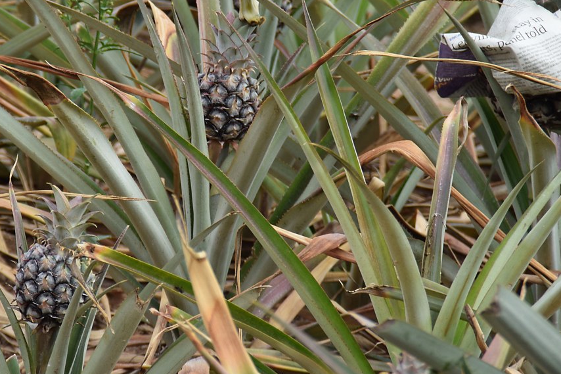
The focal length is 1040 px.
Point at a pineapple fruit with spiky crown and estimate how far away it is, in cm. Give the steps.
Pixel: (52, 263)
Edges: (34, 322), (74, 198)
Size in pixels = √((74 - 34)² + (322 - 198)²) = 130 px
Real size ≈ 15.5 cm
Depth = focal length × real size / size in pixels = 1040 × 15.5 / 130 = 124.0 cm
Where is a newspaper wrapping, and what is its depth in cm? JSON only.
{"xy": [531, 49], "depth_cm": 137.9}
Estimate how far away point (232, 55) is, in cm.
140.1
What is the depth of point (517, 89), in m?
1.40
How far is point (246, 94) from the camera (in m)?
1.39
